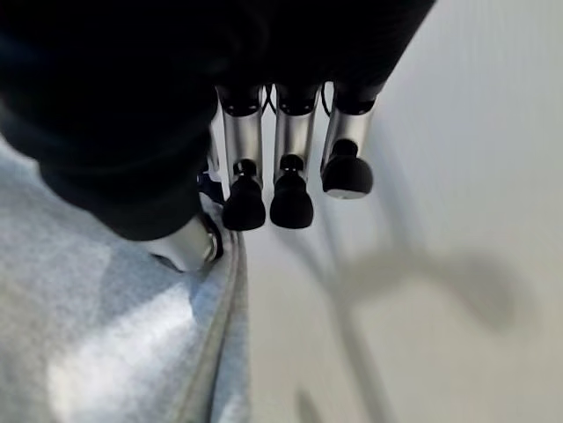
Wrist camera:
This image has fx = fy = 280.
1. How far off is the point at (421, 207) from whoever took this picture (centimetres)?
The point at (421, 207) sits about 36.9 centimetres away.
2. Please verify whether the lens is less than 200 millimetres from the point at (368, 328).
no
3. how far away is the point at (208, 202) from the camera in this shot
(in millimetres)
About 146 millimetres from the camera.
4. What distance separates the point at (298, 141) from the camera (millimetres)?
Maybe 140 millimetres.
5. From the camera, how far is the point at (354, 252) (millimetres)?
Looks like 406 millimetres.
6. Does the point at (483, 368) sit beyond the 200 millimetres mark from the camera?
yes
